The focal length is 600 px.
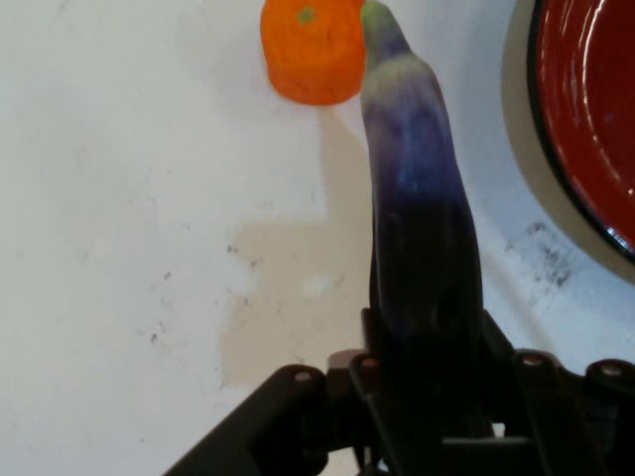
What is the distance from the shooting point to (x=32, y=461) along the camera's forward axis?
1.180 feet

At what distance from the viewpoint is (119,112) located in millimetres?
365

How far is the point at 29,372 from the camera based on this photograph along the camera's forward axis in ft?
1.19

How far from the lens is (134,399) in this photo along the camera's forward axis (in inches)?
13.81

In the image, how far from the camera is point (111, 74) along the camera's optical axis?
36.8cm

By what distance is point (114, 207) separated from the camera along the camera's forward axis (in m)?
0.36

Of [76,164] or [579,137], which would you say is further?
[76,164]

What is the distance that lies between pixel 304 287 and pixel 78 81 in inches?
7.44

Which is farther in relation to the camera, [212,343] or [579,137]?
[212,343]

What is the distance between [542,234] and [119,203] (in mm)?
240

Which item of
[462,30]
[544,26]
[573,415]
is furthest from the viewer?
[462,30]

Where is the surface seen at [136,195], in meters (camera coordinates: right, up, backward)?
(-0.108, 0.025, -0.359)

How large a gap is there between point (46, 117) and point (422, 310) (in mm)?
306

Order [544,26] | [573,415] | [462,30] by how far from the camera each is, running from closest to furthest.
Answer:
[573,415]
[544,26]
[462,30]

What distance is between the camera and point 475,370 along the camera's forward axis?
0.502ft

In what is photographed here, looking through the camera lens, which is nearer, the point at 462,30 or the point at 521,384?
the point at 521,384

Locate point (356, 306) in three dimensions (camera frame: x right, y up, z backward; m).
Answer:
(0.021, -0.038, -0.331)

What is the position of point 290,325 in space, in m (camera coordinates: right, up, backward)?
(-0.016, -0.050, -0.337)

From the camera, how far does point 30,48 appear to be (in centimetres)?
37.9

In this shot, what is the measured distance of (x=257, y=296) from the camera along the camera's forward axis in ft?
1.12

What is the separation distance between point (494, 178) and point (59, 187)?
0.26 metres

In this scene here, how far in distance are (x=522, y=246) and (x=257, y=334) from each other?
0.499 ft

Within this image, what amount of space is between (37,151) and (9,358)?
127 mm
